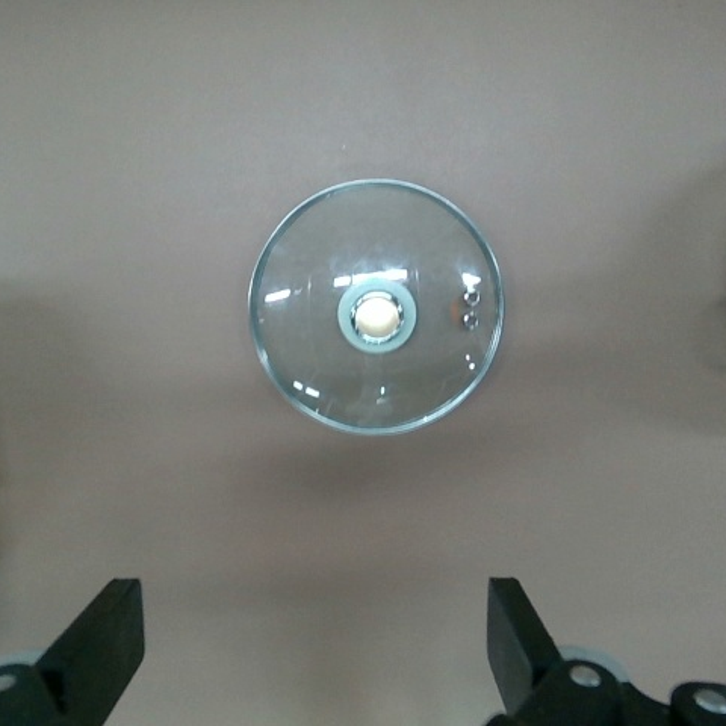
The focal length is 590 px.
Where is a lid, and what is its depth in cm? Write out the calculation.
Location: (377, 295)
Opposite edges: (376, 180), (376, 433)
Apparent size = 433 - 180 = 253 px
True size ≈ 23.8 cm
Distance = focal length * true size / apparent size = 590 * 23.8 / 253 = 55.5 cm
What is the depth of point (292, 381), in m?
0.570
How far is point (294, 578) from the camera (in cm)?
61.1
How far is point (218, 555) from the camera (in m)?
0.609
